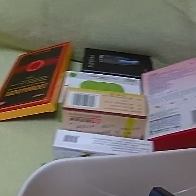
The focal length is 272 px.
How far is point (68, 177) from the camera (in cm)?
22.7
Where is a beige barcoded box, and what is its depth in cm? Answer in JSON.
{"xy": [104, 111], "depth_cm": 31.9}
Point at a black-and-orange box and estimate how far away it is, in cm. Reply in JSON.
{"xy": [32, 82], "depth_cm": 41.7}
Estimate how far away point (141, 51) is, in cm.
46.0
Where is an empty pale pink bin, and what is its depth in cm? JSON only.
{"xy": [135, 176], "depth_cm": 23.8}
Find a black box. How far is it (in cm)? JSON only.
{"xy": [115, 61], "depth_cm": 44.9}
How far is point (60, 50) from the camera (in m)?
0.463
